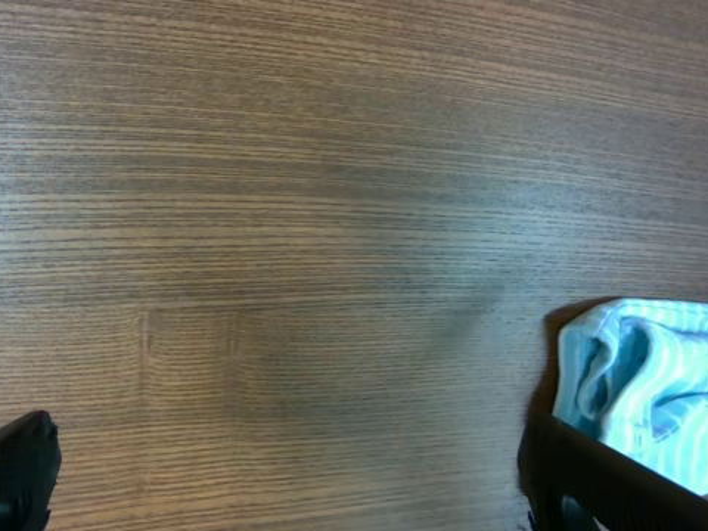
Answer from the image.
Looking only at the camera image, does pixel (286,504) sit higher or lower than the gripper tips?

Pixel (286,504) is lower in the camera image.

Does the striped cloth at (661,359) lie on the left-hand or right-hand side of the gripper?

Right, no doubt.

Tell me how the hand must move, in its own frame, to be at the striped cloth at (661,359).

It's 7.4 in to the right, 3.0 in down and 4.9 in forward in the gripper's frame.

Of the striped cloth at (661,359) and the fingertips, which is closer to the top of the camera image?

The striped cloth at (661,359) is closer to the top edge than the fingertips.

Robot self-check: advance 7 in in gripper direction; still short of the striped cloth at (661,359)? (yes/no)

No

